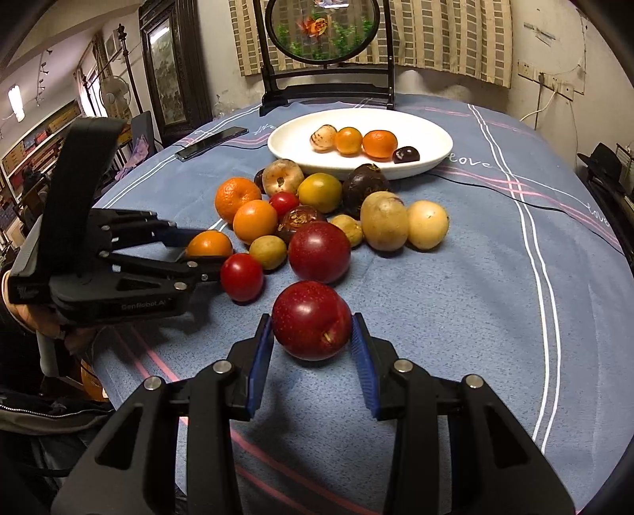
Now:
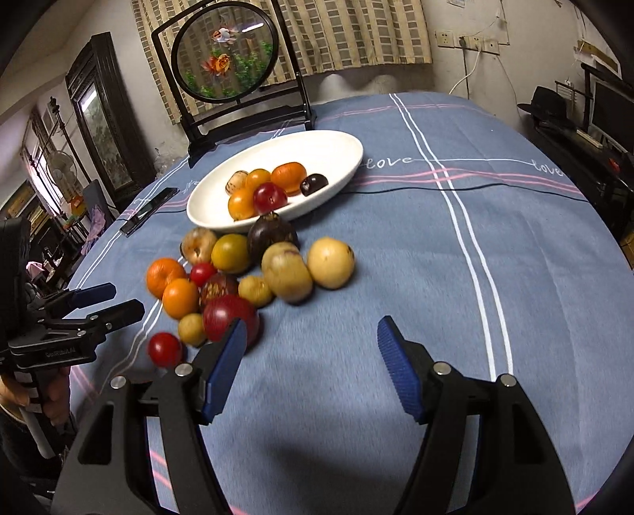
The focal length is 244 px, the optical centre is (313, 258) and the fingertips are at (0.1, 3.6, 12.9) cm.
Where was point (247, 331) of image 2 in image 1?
[340, 264]
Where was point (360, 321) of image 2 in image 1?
[448, 285]
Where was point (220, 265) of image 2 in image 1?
[309, 198]
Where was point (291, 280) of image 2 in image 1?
[395, 226]
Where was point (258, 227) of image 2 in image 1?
[358, 173]
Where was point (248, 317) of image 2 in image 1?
[344, 251]
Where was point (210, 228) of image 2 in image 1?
[299, 164]
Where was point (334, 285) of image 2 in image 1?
[426, 246]
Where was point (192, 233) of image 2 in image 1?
[279, 163]
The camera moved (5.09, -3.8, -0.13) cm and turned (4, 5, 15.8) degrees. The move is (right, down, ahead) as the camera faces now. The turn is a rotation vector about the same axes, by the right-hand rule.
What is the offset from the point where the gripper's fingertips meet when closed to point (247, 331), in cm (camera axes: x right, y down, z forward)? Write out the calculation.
In image 1: (340, 264)
Lens distortion: small
Without the rotation = (340, 264) rotated by (-4, -5, -15.8) degrees = (322, 276)
Disparity in x = 322 − 247 = 75 px
Pixels from centre = 322 − 313 = 9 px
Depth = (focal length × move right − pixels from centre × move ahead) ÷ disparity = (244 × 5.09 − 9 × (-0.13)) ÷ 75 = (1241.96 − (-1.17)) ÷ 75 = 1243.13 ÷ 75 = 16.6 cm
Right of the camera ≈ -4.8 cm
Down from the camera ≈ 5.2 cm
From the fingertips = (right, down, depth) − fingertips = (-4.8, 5.2, 16.6) − (0.1, 3.6, 12.9) = (-4.9, 1.6, 3.7) cm
Between the fingers? no
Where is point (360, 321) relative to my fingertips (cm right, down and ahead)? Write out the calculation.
In image 1: (448, 285)
Lens distortion: too large to triangulate
Depth by eye ≈ 16.1 cm
Right of the camera ≈ 3.2 cm
Down from the camera ≈ 4.3 cm
From the fingertips = (right, down, depth) − fingertips = (3.2, 4.3, 16.1) − (0.1, 3.6, 12.9) = (3.1, 0.7, 3.2) cm
Between the fingers? no
